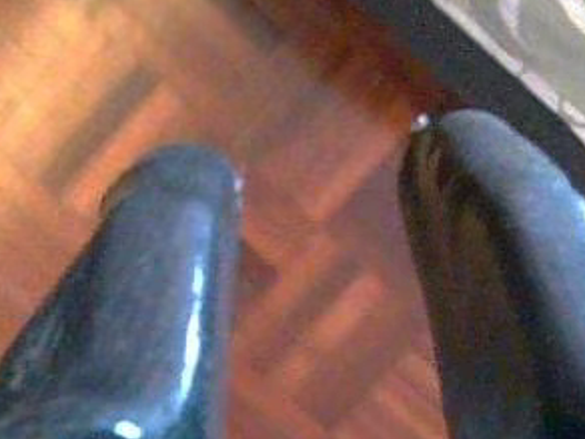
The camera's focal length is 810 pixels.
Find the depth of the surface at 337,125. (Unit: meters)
0.676
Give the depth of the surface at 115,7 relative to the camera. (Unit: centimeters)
65.8
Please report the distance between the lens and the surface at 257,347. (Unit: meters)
0.696
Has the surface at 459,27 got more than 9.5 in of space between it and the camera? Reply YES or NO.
YES
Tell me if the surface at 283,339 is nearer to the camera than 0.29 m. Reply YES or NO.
NO
